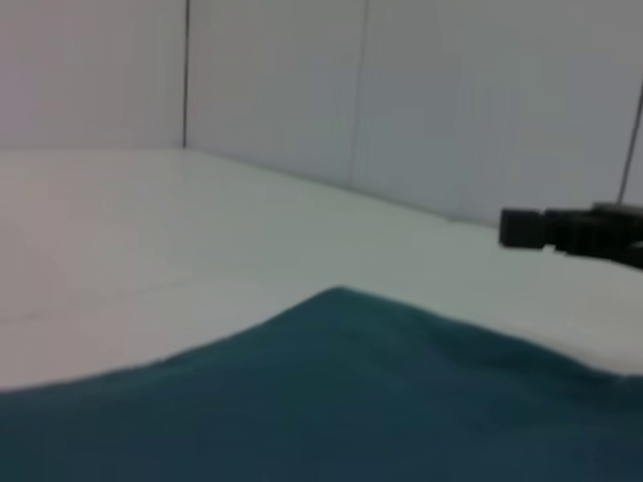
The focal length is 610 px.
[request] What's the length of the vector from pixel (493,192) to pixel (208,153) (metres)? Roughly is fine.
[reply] 0.56 metres.
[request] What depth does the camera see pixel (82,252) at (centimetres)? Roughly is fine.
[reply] 53 centimetres.
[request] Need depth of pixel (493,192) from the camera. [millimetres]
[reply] 807 millimetres.
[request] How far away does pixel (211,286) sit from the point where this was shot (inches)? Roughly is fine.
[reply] 19 inches.
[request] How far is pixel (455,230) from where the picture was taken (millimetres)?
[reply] 775 millimetres.
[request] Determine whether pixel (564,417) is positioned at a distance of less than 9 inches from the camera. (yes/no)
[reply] No.
